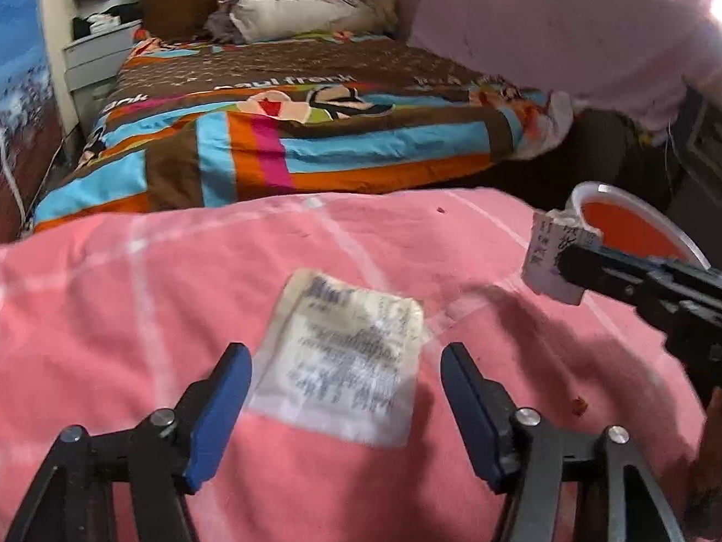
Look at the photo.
| true width of the flat printed packet | 6 cm. |
| the flat printed packet depth | 12 cm. |
